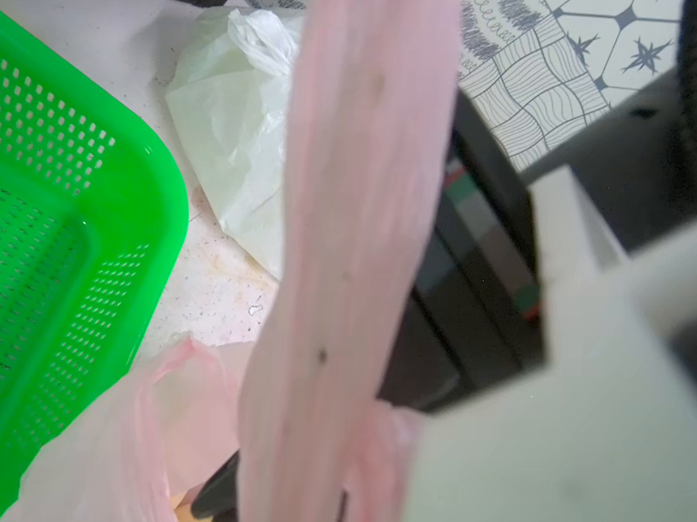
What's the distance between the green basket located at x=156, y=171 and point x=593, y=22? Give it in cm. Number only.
56.5
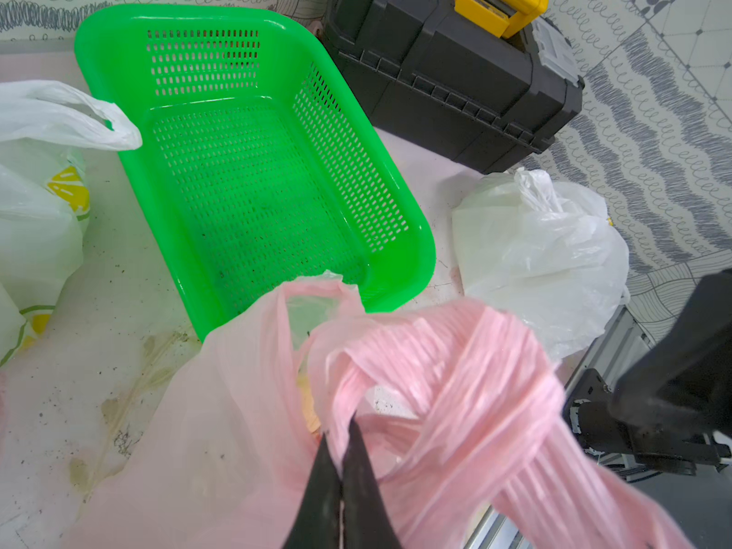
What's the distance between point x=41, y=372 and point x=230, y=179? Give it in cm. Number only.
25.1
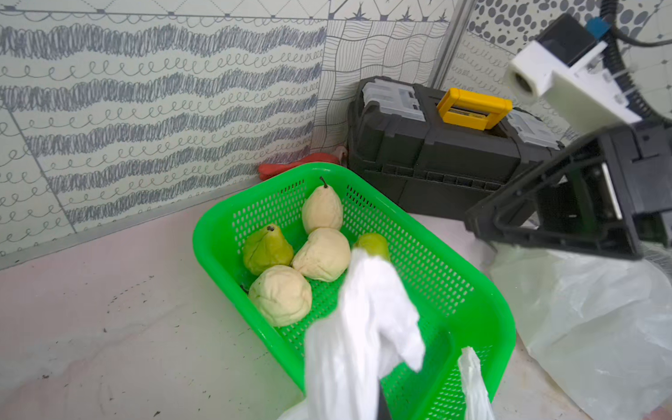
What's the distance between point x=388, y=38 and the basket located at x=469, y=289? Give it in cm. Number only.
48.9
